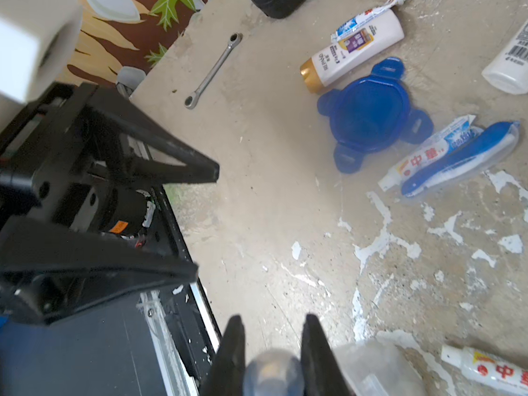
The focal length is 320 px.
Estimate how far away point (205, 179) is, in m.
0.20
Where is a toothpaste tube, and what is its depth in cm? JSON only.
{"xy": [457, 134], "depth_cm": 29.0}
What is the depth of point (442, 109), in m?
0.32
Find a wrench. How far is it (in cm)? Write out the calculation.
Location: (191, 100)
Edges: (186, 107), (238, 32)
Span in the image = √((238 − 186)² + (107 − 32)²) = 91 px
Real span ≈ 14.0 cm
Distance = focal length × real span / span in the image = 320 × 14.0 / 91 = 49.2 cm
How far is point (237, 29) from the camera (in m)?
0.52
